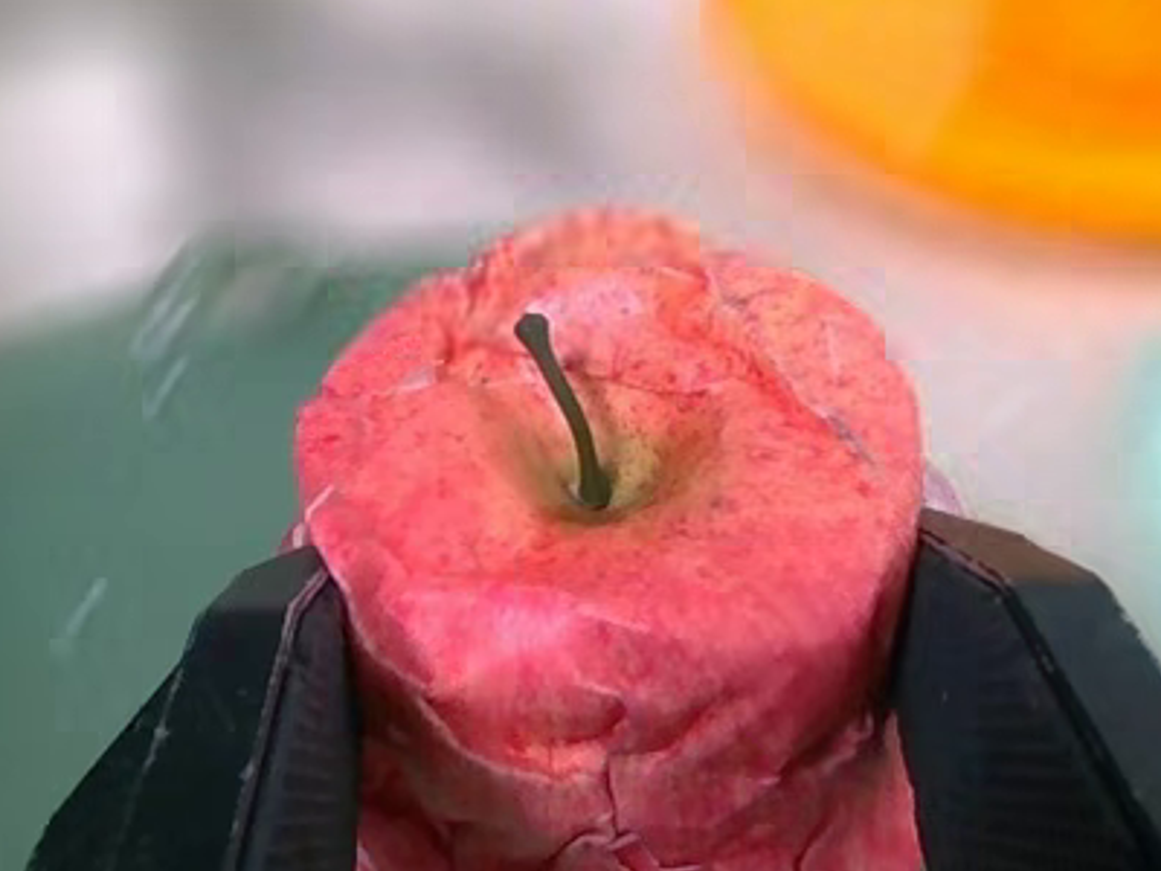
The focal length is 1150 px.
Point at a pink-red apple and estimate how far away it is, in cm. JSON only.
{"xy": [640, 796], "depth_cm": 8.3}
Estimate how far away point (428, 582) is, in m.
0.08
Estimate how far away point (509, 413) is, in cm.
10.2
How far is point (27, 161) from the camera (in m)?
0.30
